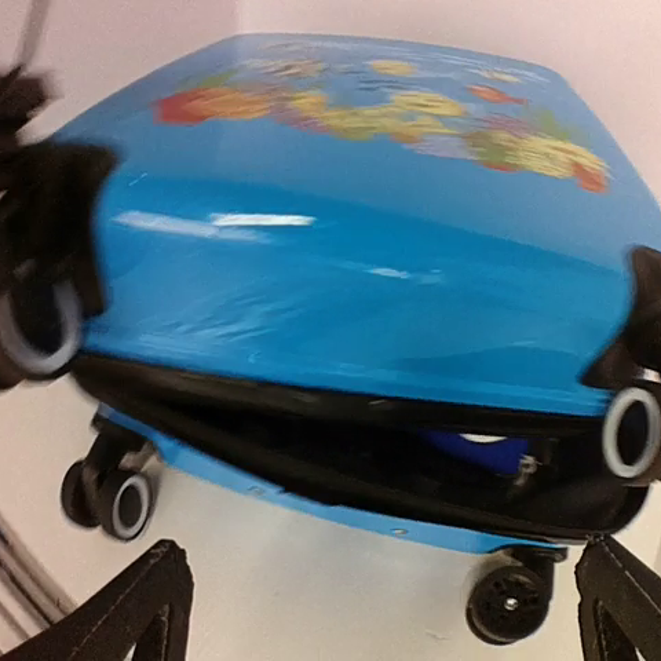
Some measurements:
sideways + vertical offset from gripper axis to the caster at (507, 609)
Give it in mm. Just the number. Count left and up as positive.
=> [-86, -207]
How much farther forward along the tool axis is the caster at (507, 609) than the fingertips (mm)? Just the number.
=> 105
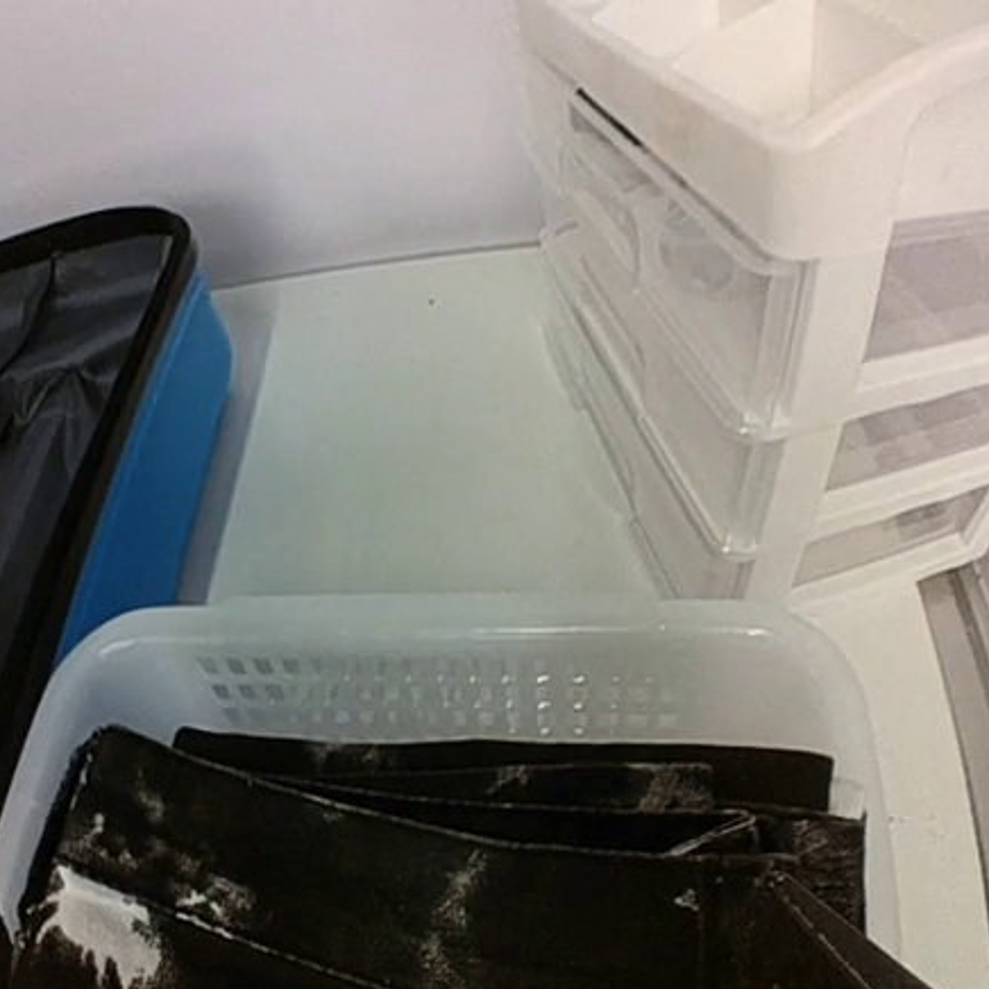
sideways + vertical offset from gripper axis to the white drawer organizer at (842, 237)
Give it in mm. Just the number. Positive means left and up.
=> [-114, 85]
How much farther forward along the tool axis is the white drawer organizer at (842, 237) than the fingertips (mm)? Just the number.
=> 118
